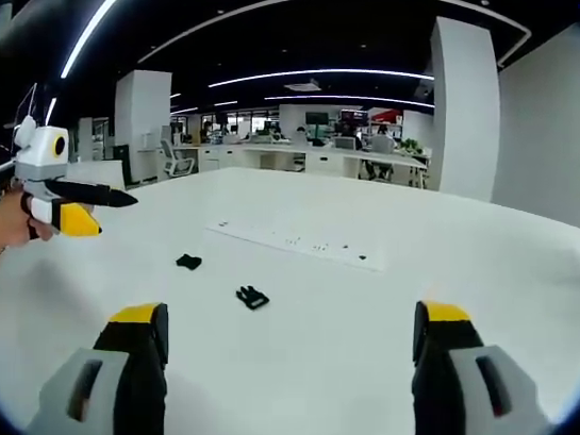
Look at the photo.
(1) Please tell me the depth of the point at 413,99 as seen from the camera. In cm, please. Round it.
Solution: 395 centimetres
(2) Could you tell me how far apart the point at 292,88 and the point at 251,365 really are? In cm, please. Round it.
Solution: 501 centimetres
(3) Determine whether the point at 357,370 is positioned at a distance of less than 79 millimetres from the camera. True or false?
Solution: false
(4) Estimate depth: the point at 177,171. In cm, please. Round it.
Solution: 295 centimetres
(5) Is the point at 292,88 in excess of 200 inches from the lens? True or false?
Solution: false
